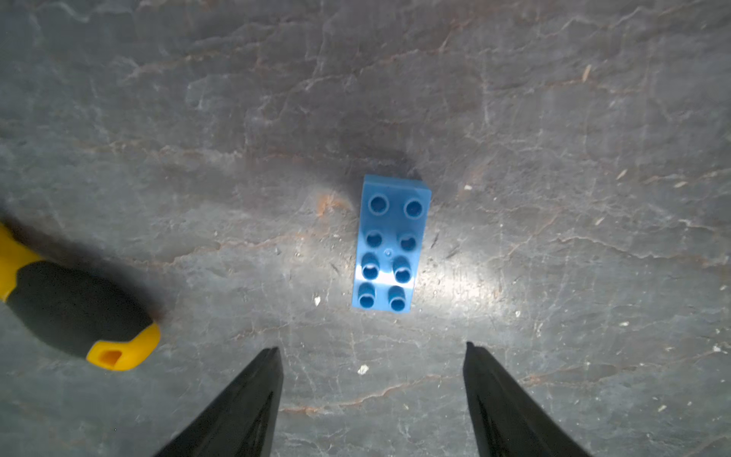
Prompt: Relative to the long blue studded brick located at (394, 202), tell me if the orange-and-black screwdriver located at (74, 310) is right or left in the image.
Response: left

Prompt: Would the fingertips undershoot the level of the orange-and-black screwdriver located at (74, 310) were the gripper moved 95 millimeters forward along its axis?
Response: no

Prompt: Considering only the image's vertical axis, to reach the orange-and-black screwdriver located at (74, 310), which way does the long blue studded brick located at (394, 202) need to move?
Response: down

